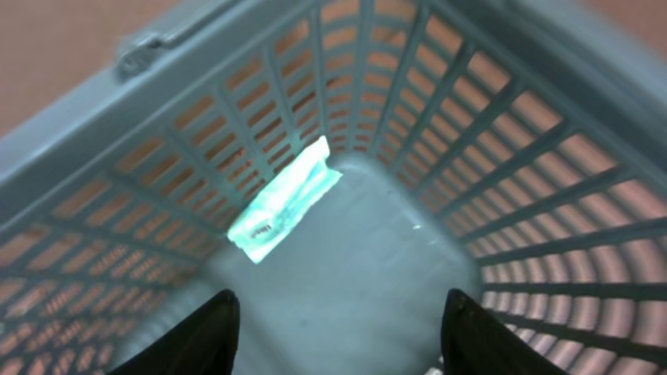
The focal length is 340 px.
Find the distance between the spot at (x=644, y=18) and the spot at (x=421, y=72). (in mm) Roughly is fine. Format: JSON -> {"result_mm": 336}
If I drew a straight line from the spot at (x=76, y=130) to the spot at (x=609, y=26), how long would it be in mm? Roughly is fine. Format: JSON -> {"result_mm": 240}
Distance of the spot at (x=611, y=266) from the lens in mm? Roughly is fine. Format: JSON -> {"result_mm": 205}
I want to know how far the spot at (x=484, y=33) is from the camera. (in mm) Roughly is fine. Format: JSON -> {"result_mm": 178}
